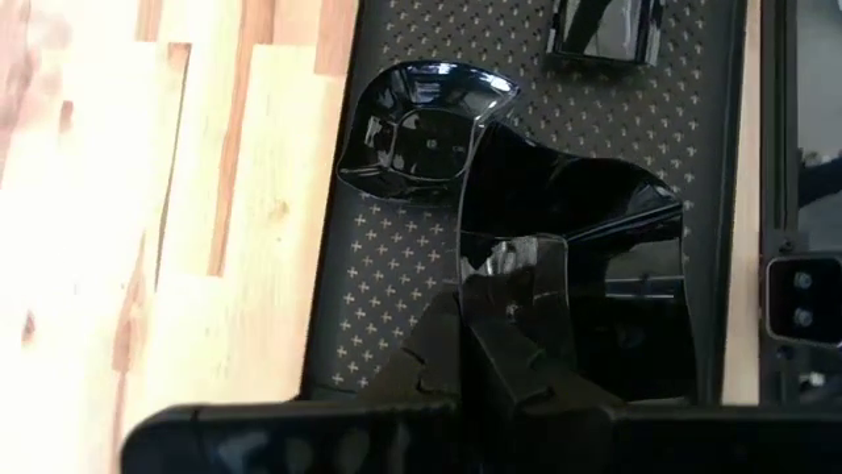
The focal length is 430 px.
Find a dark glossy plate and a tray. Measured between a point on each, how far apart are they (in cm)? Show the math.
Dark glossy plate: pixel (430, 100), depth ≈ 24.4 cm
Tray: pixel (655, 119), depth ≈ 25.4 cm
Offset in the image plane ≈ 13.5 cm
Depth offset = 25.4 − 24.4 = 1.0 cm
Straight-line distance = √(offset in the image plane² + depth offset²) = √(13.5² + 1.0²) = 13.5 cm
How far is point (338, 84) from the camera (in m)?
0.27
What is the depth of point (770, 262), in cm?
22.9
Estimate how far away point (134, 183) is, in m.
0.28
